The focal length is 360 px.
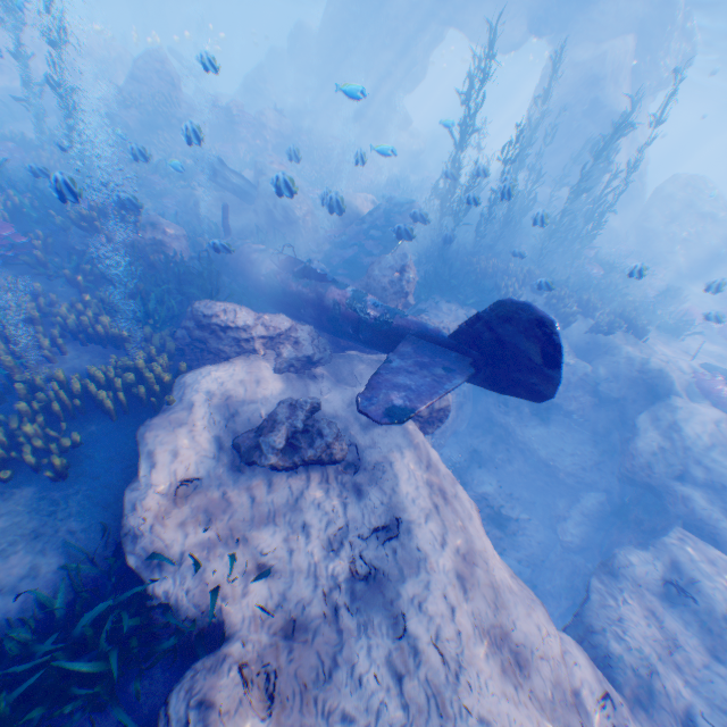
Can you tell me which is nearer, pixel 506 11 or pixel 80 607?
pixel 80 607

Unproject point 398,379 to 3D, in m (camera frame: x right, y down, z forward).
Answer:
(0.59, 0.28, 6.14)

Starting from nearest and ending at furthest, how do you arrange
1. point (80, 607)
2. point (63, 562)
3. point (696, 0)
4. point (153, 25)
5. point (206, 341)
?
point (80, 607)
point (63, 562)
point (206, 341)
point (696, 0)
point (153, 25)

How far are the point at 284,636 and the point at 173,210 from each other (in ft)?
56.3

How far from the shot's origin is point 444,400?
317 inches

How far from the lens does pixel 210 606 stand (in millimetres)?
4418

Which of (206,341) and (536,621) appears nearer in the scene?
(536,621)

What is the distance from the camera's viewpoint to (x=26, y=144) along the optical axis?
591 inches

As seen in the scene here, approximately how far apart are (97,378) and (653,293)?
22.4 metres

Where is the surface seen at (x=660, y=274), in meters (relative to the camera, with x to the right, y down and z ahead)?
(15.73, -4.72, 19.25)

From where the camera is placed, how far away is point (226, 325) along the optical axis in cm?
757

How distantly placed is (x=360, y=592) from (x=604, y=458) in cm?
1174

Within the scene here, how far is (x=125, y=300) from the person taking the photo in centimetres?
869

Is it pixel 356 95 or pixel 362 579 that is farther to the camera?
pixel 356 95

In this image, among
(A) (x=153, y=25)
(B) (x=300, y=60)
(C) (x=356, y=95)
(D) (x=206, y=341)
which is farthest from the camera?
(A) (x=153, y=25)

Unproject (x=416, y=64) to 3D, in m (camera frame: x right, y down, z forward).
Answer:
(4.10, -23.21, 28.19)

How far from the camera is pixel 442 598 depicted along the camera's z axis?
4.68m

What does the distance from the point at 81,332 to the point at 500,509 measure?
1434 centimetres

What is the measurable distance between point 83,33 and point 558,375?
34.2 meters

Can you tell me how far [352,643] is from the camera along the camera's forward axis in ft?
14.3

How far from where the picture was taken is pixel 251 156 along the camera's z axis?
67.8ft

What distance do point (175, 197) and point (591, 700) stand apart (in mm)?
20238

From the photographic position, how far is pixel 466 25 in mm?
24672
